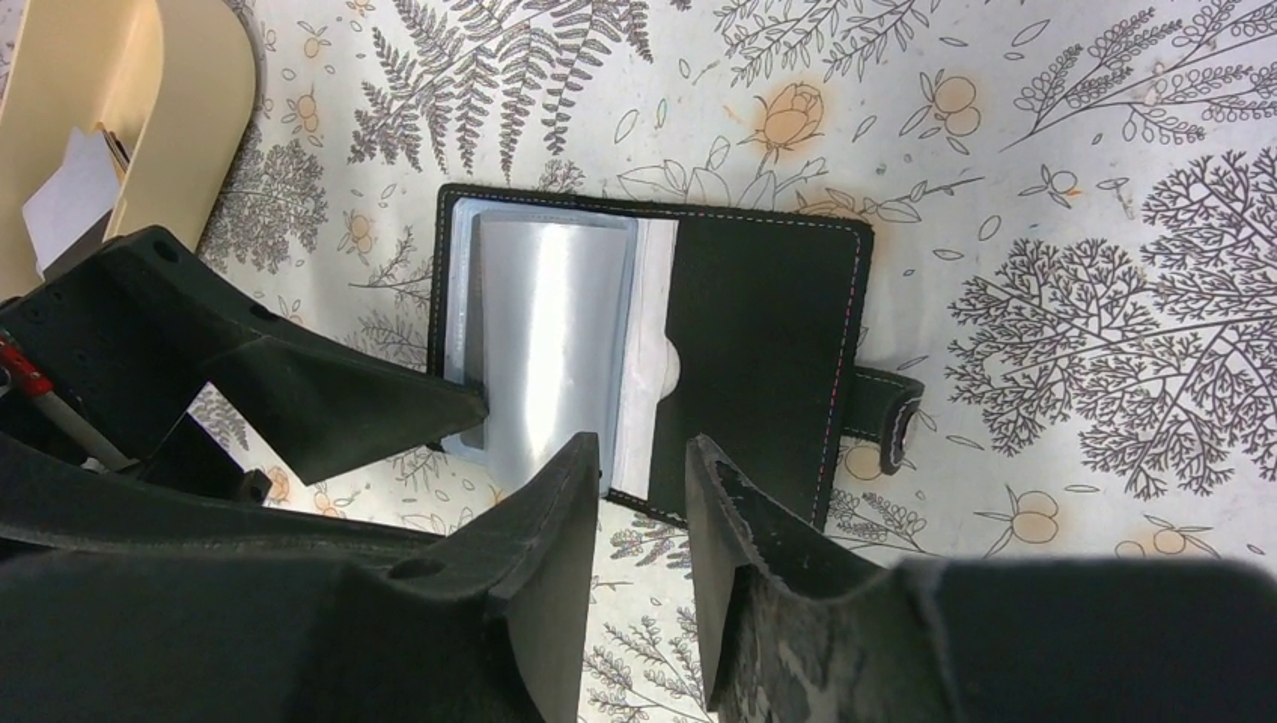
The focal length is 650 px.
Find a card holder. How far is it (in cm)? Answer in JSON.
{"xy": [756, 312], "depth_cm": 19.7}
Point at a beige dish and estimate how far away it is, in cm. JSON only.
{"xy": [134, 67], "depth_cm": 31.6}
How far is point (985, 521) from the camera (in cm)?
18.4
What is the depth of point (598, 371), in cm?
22.7
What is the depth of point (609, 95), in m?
0.218
